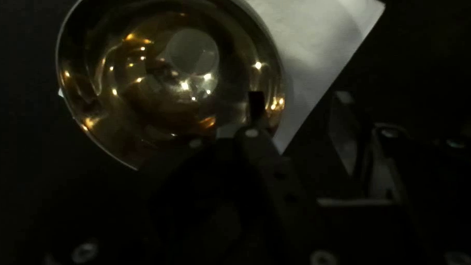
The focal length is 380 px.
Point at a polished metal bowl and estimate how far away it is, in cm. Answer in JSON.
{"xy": [167, 52], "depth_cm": 22.6}
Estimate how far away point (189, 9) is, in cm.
20.3
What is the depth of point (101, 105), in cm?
21.5
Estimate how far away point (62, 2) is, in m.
0.25
